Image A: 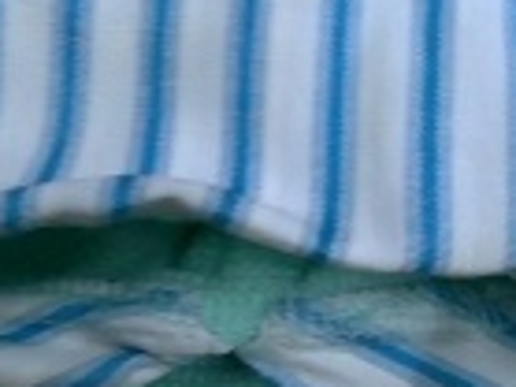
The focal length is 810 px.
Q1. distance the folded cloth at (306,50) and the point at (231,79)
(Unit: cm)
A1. 1.4 cm

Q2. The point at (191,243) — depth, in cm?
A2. 13.5 cm

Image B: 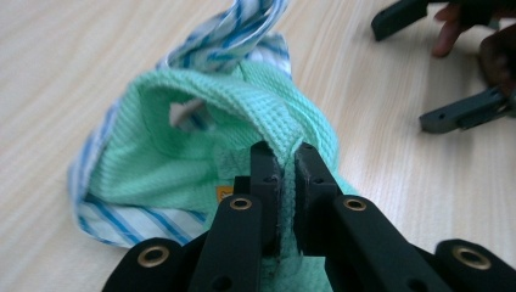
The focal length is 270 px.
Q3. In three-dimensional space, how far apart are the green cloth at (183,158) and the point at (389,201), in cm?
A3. 11.9 cm

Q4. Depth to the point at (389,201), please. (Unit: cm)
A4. 15.4 cm

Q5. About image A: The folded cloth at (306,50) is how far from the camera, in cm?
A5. 13.7 cm

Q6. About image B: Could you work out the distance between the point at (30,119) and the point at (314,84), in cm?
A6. 17.5 cm

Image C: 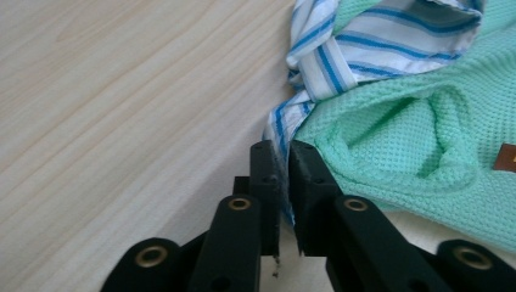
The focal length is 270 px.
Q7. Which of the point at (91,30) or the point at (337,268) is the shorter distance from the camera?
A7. The point at (337,268)

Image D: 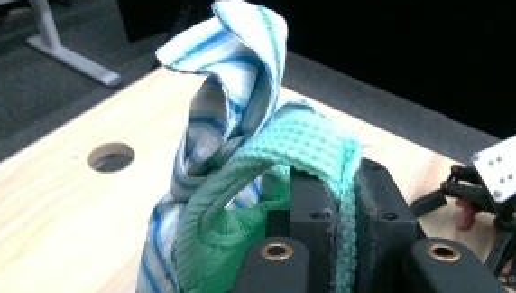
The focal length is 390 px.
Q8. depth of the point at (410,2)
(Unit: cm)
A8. 109.7 cm

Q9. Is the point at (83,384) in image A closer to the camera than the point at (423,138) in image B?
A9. Yes

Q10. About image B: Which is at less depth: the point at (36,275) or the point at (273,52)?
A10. The point at (36,275)

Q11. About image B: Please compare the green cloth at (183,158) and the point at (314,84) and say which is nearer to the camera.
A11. The green cloth at (183,158)

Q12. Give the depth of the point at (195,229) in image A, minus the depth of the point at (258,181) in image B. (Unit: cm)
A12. 5.5 cm

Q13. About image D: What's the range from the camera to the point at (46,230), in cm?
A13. 39.4 cm

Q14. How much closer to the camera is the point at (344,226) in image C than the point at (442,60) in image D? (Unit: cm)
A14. 104.4 cm

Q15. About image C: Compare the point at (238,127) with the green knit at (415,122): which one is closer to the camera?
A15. The green knit at (415,122)

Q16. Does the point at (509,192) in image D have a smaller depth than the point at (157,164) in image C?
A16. No

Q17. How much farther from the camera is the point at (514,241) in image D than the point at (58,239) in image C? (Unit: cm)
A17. 21.3 cm

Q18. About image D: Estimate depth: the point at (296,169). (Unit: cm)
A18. 10.4 cm

